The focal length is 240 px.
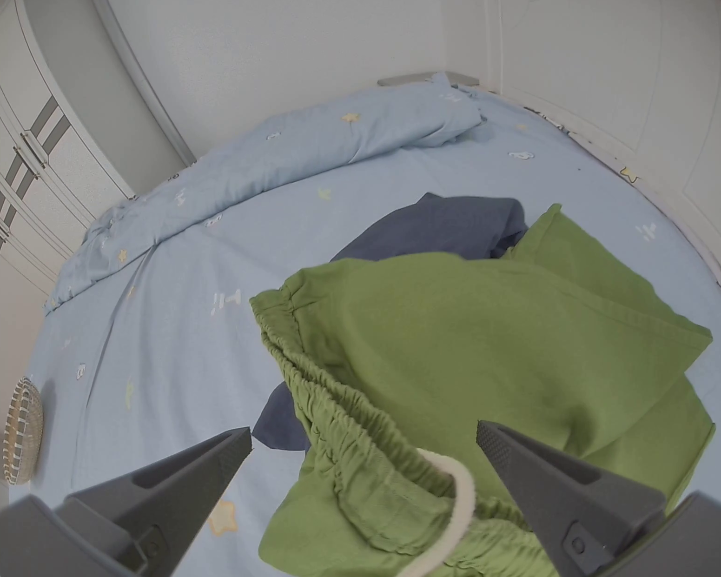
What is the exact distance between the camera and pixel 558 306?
13.2cm

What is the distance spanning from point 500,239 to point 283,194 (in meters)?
0.371

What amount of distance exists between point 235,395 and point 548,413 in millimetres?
256

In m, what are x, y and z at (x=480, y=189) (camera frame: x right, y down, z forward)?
(0.175, -0.147, 0.321)

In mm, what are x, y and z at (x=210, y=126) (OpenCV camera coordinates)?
(-839, -938, 1096)

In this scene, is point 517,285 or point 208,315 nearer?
point 517,285

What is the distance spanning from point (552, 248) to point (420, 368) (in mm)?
193

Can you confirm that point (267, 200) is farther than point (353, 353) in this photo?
Yes

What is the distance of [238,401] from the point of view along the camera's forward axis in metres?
0.202

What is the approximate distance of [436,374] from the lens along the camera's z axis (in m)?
0.125

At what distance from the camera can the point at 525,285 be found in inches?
5.58

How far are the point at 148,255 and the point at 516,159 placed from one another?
30.60 inches

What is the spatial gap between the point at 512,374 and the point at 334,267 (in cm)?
14.2

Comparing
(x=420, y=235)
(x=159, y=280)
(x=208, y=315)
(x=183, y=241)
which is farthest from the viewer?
(x=183, y=241)

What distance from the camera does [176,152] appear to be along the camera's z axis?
3.639 ft

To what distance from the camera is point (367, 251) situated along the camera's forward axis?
8.67 inches

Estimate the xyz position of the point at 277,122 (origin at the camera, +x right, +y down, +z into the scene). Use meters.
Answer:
(-0.209, -0.429, 0.536)

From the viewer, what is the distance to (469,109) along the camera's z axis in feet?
1.302

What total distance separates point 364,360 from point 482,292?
0.261 feet

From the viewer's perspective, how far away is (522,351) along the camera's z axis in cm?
11.7

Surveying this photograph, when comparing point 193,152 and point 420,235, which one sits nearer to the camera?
point 420,235

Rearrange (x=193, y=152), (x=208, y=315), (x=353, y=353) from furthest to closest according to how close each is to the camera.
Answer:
(x=193, y=152)
(x=208, y=315)
(x=353, y=353)

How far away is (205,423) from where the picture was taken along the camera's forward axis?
19.2cm
